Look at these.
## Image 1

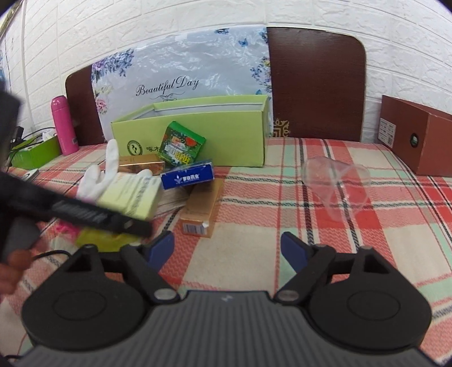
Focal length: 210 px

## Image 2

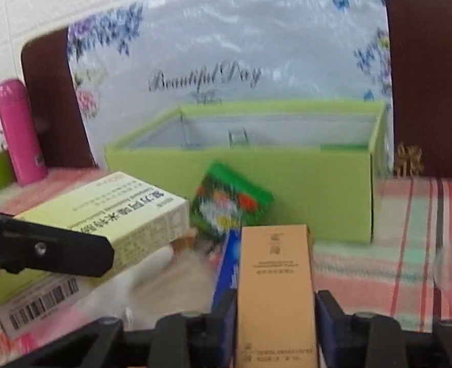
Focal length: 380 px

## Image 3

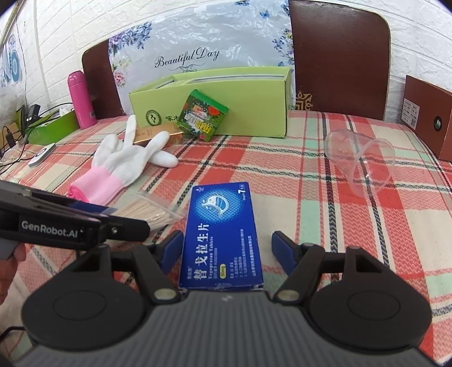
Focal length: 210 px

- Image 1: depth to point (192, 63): 39.7 cm.
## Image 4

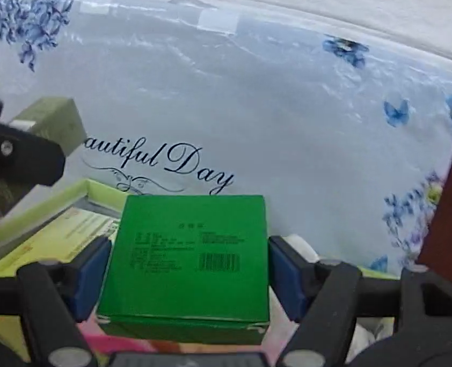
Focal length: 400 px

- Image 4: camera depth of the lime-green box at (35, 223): 27.6 cm.
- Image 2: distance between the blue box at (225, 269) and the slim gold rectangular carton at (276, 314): 16.1 cm.
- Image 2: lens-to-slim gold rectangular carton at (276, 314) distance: 12.2 cm.
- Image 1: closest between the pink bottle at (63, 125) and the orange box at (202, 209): The orange box.
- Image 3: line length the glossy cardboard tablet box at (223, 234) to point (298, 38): 39.0 cm.
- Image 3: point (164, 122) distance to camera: 34.8 cm.
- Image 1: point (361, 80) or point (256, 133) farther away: Point (361, 80).
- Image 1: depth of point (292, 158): 33.4 cm.
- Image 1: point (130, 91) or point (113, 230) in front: Point (113, 230).
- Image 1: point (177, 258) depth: 18.6 cm.
